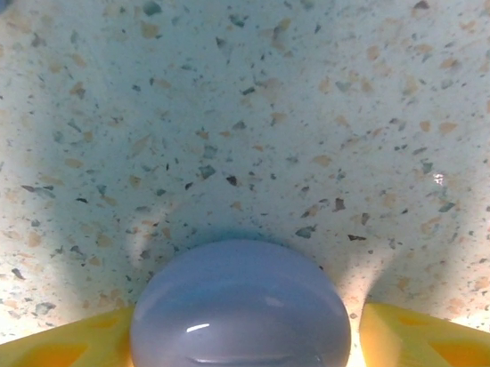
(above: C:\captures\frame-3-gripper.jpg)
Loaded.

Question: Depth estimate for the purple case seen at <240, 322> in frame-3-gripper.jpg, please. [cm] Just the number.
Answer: 6.7

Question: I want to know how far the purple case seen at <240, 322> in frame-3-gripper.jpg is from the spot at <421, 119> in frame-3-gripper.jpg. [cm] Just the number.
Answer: 5.4

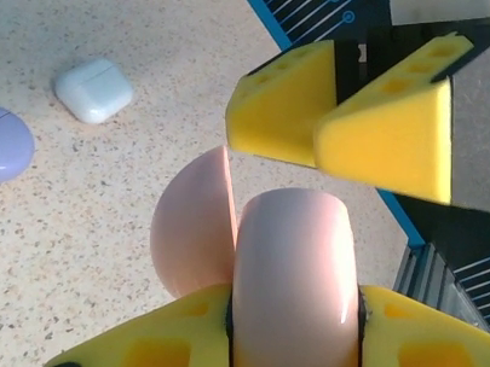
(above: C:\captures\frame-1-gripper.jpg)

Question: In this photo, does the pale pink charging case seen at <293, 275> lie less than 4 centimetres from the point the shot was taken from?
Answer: no

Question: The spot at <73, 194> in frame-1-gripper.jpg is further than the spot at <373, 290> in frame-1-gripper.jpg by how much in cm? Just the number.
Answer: 24.8

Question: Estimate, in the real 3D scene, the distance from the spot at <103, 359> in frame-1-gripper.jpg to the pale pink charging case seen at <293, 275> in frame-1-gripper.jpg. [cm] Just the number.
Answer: 2.8

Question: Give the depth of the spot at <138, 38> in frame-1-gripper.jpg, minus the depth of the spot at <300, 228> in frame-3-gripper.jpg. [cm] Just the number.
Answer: 37.1

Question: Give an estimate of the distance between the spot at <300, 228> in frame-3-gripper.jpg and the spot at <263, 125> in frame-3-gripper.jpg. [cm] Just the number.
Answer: 2.5

